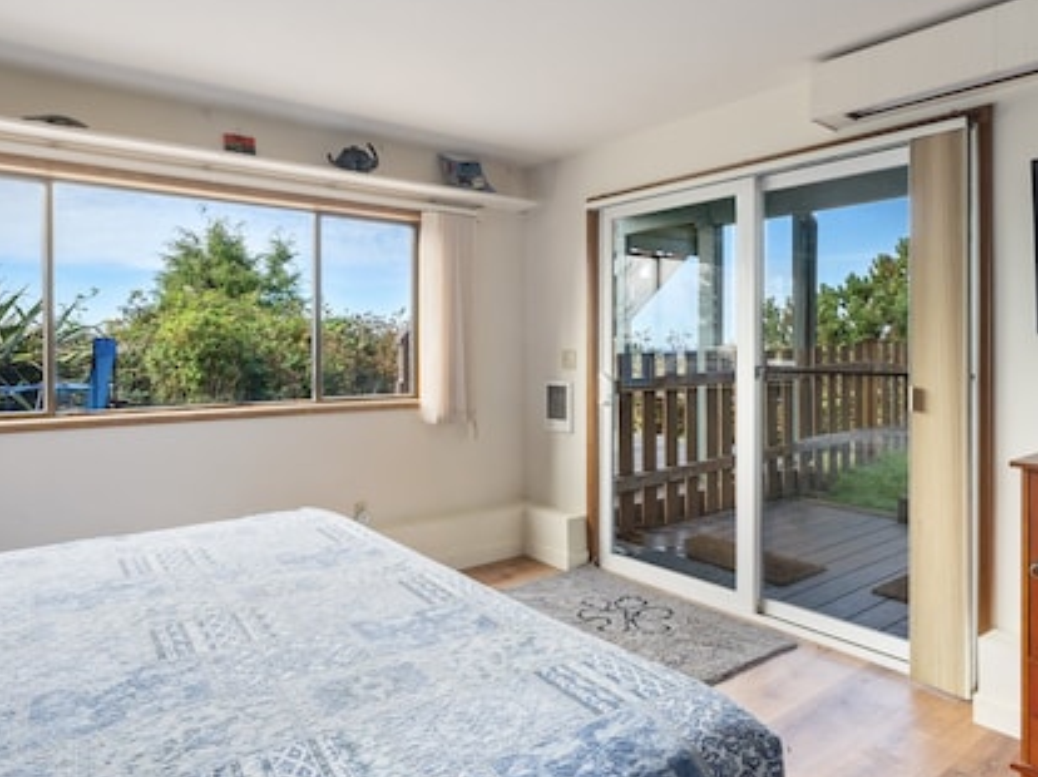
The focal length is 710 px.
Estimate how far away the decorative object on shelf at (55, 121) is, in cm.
292.2
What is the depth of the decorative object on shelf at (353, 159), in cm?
370.1
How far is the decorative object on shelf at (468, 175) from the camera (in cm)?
411.3
